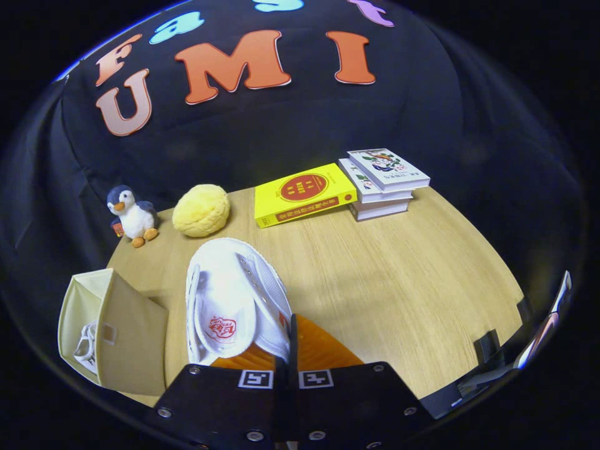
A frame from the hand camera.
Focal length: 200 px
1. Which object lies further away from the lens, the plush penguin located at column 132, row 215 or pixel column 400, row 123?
I think pixel column 400, row 123.
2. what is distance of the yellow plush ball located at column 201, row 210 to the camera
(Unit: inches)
Roughly 18.0in from the viewpoint.
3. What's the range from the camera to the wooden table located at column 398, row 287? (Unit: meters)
Its depth is about 0.341m.
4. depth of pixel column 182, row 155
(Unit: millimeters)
About 632mm from the camera.
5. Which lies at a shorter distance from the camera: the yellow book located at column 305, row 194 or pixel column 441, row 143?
The yellow book located at column 305, row 194 is the nearer one.
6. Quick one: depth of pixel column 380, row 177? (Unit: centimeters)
I'd estimate 48.2cm.
